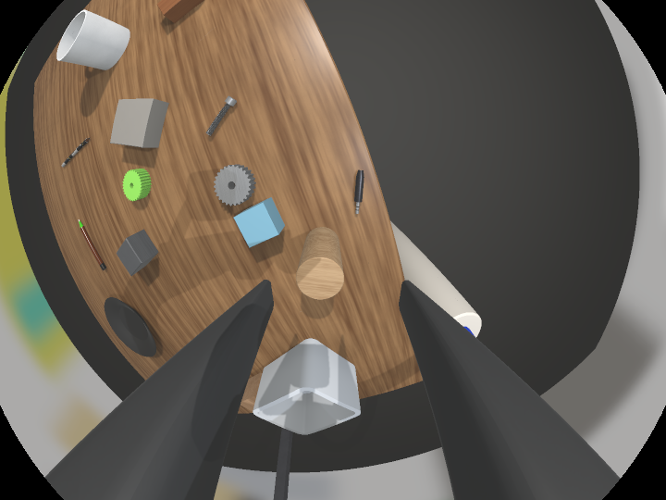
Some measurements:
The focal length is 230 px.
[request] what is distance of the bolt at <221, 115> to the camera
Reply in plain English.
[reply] 0.201 m, roughly.
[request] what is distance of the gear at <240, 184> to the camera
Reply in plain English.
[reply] 0.222 m, roughly.
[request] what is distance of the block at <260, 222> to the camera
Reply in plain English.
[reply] 0.219 m, roughly.
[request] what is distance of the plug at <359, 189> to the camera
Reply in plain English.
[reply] 0.237 m, roughly.
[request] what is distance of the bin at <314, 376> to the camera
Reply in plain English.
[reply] 0.258 m, roughly.
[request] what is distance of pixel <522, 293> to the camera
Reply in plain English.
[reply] 1.362 m, roughly.
